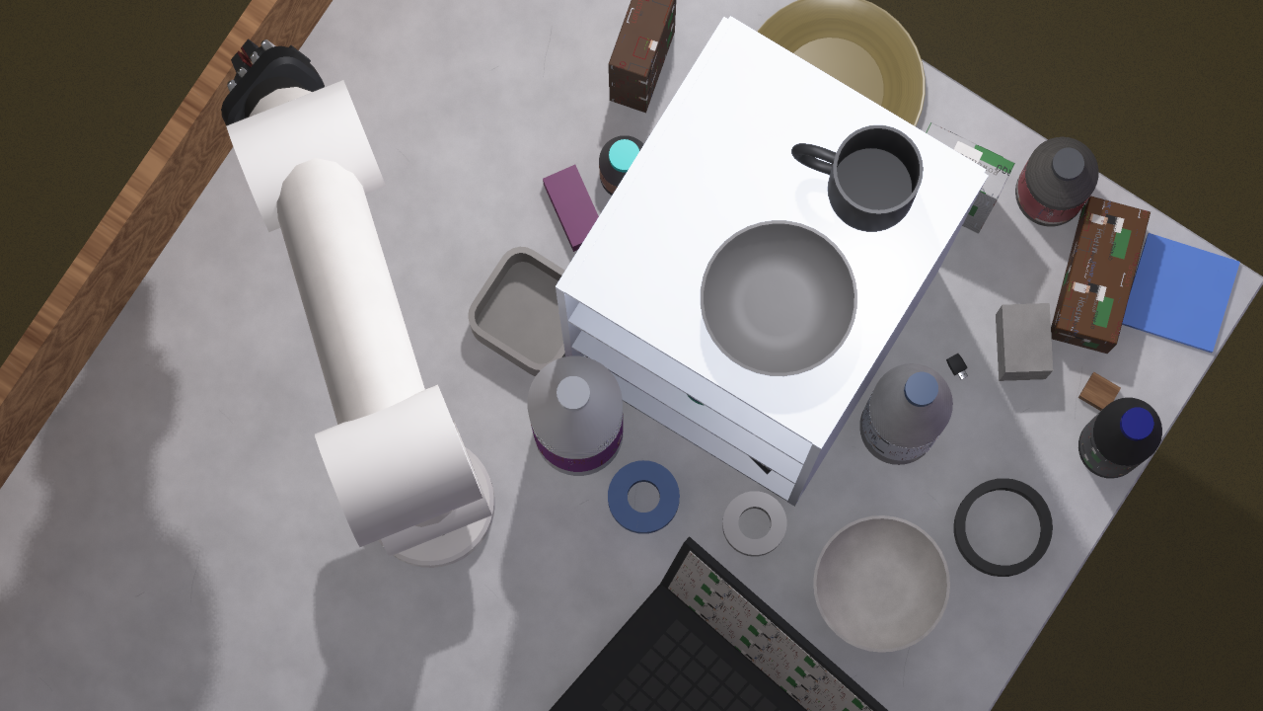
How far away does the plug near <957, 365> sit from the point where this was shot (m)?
about 3.59 m
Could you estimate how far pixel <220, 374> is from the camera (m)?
about 3.60 m
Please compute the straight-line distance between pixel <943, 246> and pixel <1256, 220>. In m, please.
about 1.50 m
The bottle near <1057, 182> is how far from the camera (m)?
about 3.48 m
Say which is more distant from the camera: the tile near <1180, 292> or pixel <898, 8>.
pixel <898, 8>
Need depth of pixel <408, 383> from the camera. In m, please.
about 2.88 m
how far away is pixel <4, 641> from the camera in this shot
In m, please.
about 3.56 m
